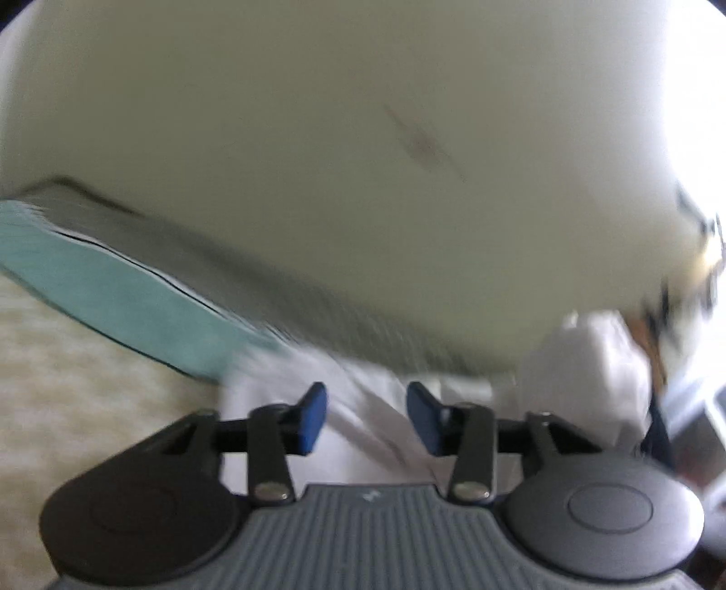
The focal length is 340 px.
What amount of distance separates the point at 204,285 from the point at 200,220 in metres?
0.086

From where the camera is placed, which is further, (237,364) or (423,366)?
(423,366)

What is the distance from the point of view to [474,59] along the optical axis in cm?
25.9

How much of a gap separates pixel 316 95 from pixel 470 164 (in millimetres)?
176

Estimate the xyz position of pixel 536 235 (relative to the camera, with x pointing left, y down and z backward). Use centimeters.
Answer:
(-20.2, -9.5, -37.0)

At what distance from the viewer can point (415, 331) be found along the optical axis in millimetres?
435

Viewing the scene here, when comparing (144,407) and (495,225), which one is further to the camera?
(495,225)

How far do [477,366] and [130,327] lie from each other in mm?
437

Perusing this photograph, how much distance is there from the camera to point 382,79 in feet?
0.897

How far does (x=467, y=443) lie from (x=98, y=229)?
387 millimetres

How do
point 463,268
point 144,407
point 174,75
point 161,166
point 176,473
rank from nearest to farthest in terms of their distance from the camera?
point 176,473
point 144,407
point 174,75
point 161,166
point 463,268

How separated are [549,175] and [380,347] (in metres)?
0.286

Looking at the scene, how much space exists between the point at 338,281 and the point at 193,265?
0.554ft

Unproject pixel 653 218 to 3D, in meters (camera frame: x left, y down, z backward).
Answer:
(-0.412, -0.139, -0.348)

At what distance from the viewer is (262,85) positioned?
267 millimetres

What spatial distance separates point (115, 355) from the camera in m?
0.204

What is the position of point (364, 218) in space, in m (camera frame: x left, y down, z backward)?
(0.007, -0.103, -0.358)

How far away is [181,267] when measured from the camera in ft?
1.008

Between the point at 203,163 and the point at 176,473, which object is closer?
the point at 176,473

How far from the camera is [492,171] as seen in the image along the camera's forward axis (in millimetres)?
329

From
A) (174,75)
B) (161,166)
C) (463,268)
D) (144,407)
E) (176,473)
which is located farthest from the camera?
(463,268)

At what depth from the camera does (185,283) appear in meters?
0.299

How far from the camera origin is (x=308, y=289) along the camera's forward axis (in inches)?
15.31
